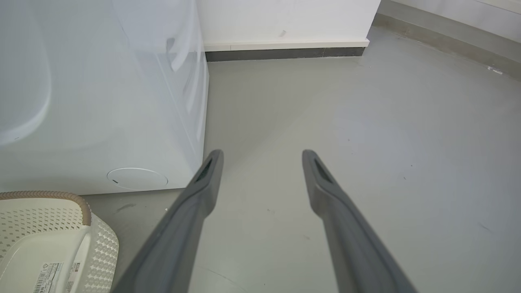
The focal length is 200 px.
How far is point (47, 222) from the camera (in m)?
0.39
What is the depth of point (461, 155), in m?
0.59
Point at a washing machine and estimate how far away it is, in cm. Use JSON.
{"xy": [121, 101], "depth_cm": 25.6}
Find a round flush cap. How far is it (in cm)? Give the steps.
Position in the image: (137, 178)
Endpoints: (110, 179), (167, 179)
Apparent size = 167 − 110 = 57 px
Physical size ≈ 11.3 cm
Depth = focal length × physical size ÷ apparent size = 200 × 11.3 ÷ 57 = 39.6 cm
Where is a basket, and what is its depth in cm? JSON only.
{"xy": [53, 195], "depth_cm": 32.8}
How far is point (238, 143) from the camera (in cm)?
60.5
